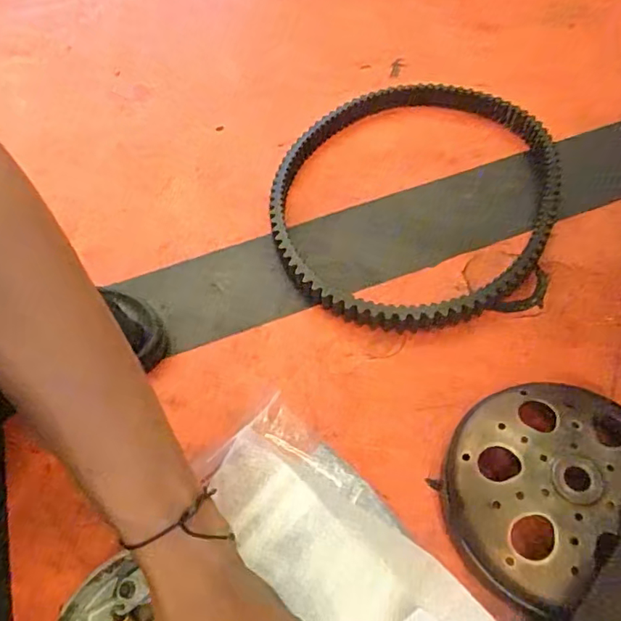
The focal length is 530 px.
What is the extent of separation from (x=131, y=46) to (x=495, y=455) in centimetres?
75.4

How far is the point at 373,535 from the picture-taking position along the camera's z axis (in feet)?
1.154

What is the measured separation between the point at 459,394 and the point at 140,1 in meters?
0.805

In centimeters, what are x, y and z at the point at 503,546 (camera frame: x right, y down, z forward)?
(12.1, 14.8, 33.3)

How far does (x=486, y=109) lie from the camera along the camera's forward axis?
0.626m

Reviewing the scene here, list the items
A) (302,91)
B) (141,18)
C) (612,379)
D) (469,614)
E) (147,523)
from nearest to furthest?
(147,523)
(469,614)
(612,379)
(141,18)
(302,91)

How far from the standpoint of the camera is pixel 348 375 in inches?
17.80

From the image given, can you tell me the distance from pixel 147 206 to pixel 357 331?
288 mm

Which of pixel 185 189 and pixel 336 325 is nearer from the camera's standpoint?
pixel 336 325

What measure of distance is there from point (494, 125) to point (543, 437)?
15.66 inches

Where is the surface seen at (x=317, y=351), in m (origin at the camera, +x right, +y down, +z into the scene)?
(0.006, 0.036, 0.464)

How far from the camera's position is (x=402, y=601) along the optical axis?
0.331m

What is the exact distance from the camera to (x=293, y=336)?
1.547ft

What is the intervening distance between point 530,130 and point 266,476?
479mm

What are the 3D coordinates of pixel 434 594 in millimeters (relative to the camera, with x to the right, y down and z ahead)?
(76, 174, 325)

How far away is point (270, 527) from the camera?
369 millimetres

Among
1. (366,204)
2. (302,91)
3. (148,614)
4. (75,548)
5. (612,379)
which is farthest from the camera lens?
(302,91)

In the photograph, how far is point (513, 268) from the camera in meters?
0.474

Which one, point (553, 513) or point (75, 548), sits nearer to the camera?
point (553, 513)

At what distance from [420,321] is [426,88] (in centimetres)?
34.2

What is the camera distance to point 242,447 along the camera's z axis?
38.0 centimetres

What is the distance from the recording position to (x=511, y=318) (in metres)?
0.471

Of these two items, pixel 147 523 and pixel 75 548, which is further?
pixel 75 548
